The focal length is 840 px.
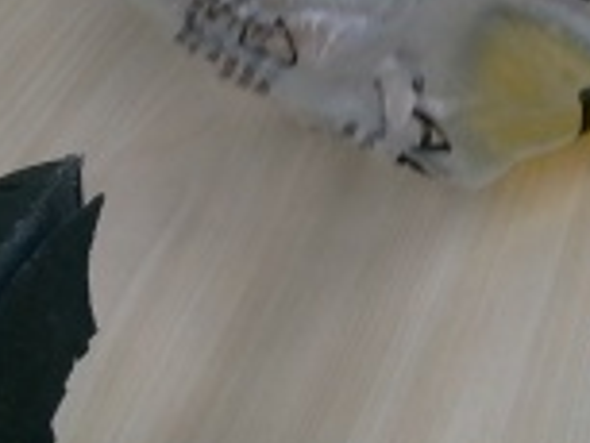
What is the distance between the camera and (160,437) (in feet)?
0.815

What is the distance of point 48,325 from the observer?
0.086 m

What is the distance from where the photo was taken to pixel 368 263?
0.905ft

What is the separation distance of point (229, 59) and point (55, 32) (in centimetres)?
14.8

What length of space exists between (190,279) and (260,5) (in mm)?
108

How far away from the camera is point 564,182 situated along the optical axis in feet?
0.959

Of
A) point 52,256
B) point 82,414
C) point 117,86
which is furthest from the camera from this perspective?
point 117,86

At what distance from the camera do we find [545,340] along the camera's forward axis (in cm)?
26.5

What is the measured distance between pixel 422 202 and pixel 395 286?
33 millimetres

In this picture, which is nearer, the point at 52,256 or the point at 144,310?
the point at 52,256

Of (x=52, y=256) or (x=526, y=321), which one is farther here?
(x=526, y=321)

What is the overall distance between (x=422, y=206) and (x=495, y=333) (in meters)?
0.049

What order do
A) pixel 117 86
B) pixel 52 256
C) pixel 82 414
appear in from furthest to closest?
pixel 117 86, pixel 82 414, pixel 52 256

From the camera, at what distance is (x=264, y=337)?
0.865 ft

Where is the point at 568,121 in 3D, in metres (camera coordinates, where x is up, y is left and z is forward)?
(0.031, -0.085, 0.260)

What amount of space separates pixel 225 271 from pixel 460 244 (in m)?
0.078

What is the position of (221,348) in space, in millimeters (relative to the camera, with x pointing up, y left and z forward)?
(-39, 23, 261)

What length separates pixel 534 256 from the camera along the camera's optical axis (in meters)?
0.279

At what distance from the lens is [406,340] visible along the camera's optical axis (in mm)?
264

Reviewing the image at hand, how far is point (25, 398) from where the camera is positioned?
0.081 metres

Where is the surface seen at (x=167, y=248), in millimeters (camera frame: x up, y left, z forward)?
(-9, 42, 277)

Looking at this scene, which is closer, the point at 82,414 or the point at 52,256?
the point at 52,256

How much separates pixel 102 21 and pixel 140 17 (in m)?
0.015
